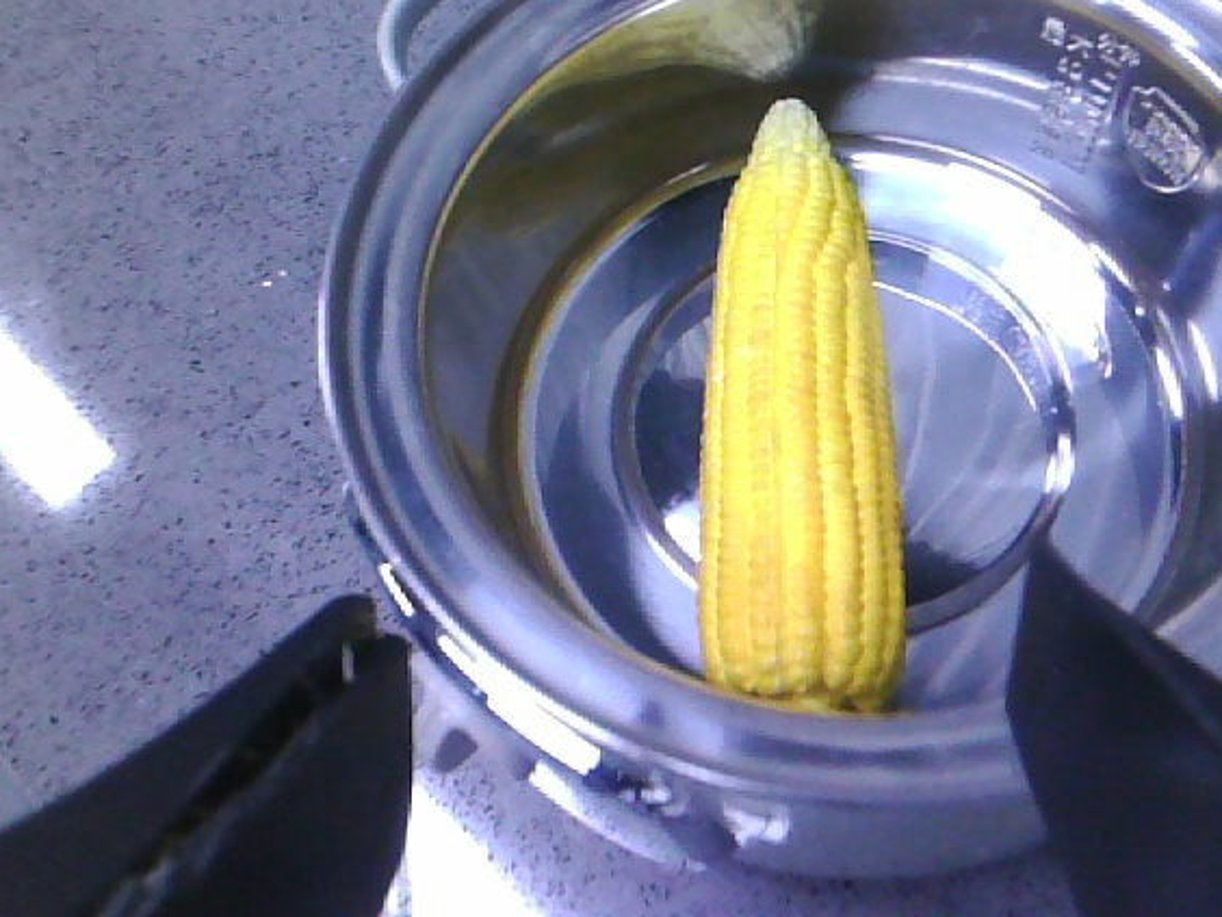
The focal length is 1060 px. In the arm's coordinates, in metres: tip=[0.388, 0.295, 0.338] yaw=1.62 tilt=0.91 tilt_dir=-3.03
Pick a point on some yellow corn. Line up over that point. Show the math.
Yellow corn: pixel (802, 586)
Spot straight below the gripper: (746, 794)
Gap right in the image ≈ 0.012 m
Gap up in the image ≈ 0.042 m
Image right, in the arm's axes = (cos(yaw), sin(yaw)) = (cos(1.62), sin(1.62)) = (-0.049, 0.999)
Image up, in the arm's axes = (-sin(yaw), cos(yaw)) = (-0.999, -0.049)
Move = gap right × image right + gap up × image up = 0.012 × (-0.049, 0.999) + 0.042 × (-0.999, -0.049) = (-0.043, 0.010) m
Target = tip + move = (0.388, 0.295) + (-0.043, 0.010) = (0.345, 0.305) m
Length of the move = √((-0.043)² + 0.010²) = 0.044 m
Already lined up (within 0.02 m)? 0.044 ≥ 0.02, so no
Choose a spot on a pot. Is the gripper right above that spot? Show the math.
Pot: pixel (1114, 168)
Spot straight below the gripper: (746, 794)
Gap right in the image ≈ 0.104 m
Gap up in the image ≈ 0.166 m
Image right, in the arm's axes = (cos(yaw), sin(yaw)) = (cos(1.62), sin(1.62)) = (-0.049, 0.999)
Image up, in the arm's axes = (-sin(yaw), cos(yaw)) = (-0.999, -0.049)
Move = gap right × image right + gap up × image up = 0.104 × (-0.049, 0.999) + 0.166 × (-0.999, -0.049) = (-0.171, 0.096) m
Target = tip + move = (0.388, 0.295) + (-0.171, 0.096) = (0.217, 0.391) m
Length of the move = √((-0.171)² + 0.096²) = 0.196 m
Lined up (within 0.02 m)? 0.196 ≥ 0.02, so no
